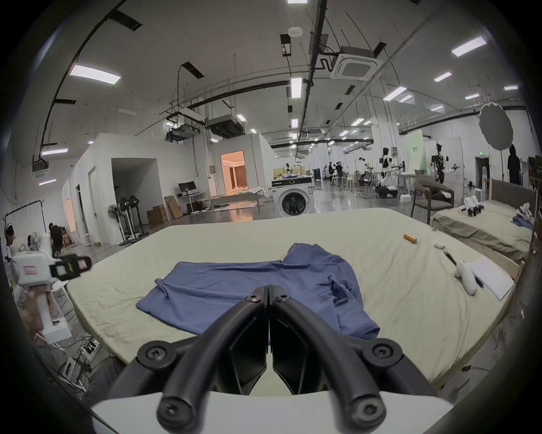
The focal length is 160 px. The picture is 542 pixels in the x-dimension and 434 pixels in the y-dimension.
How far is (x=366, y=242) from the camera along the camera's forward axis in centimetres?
60.1

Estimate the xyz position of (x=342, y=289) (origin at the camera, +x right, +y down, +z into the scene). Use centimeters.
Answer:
(17.5, 17.8, 34.4)

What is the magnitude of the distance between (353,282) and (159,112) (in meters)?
9.389

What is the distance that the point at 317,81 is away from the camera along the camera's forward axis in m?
5.438

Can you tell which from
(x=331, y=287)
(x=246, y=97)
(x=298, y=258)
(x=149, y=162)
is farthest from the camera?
(x=246, y=97)

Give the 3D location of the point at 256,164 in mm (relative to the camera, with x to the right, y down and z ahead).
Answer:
(-666, -2417, 7016)

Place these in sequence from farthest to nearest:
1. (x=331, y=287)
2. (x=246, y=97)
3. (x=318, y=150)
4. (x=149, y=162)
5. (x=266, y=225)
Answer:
(x=318, y=150), (x=246, y=97), (x=149, y=162), (x=266, y=225), (x=331, y=287)

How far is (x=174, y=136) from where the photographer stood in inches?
210.09

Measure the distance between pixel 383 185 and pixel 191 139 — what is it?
779.5 centimetres

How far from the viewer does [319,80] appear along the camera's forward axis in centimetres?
534.6

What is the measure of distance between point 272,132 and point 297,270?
9344mm

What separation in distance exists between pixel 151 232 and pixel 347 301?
491.3 centimetres

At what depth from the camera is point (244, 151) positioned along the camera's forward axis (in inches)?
272.05

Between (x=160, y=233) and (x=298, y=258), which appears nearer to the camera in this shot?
(x=298, y=258)

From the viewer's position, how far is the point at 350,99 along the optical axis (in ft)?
22.354

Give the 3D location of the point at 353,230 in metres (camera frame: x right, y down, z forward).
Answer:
(0.426, 0.067, 0.762)

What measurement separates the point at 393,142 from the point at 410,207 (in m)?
4.322

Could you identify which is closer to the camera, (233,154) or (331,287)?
(331,287)

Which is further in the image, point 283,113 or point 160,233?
point 283,113

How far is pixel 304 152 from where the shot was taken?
8.159 meters

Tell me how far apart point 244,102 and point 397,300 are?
9.342 m

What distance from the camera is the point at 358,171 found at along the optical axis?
7371mm

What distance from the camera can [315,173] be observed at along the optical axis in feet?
26.442
